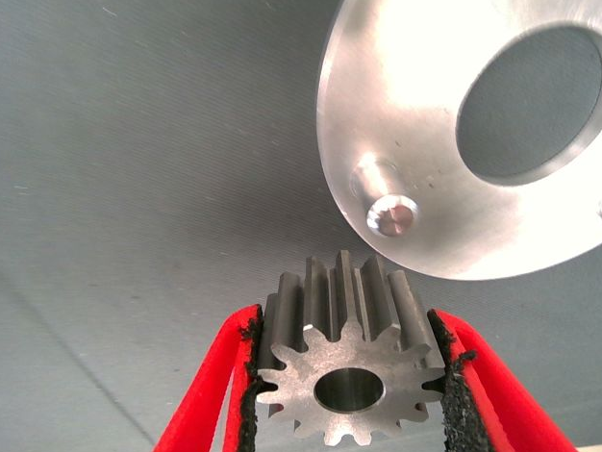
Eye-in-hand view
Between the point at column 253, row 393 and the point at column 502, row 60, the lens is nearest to the point at column 253, row 393.
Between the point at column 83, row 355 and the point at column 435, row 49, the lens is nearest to the point at column 435, row 49.
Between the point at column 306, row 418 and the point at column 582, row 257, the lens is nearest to the point at column 306, row 418.
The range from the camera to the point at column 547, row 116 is 121 millimetres.
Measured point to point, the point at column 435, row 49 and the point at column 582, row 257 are 115 millimetres apart.
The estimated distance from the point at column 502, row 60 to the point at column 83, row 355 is 206 millimetres.
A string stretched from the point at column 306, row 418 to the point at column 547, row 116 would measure 120 millimetres.
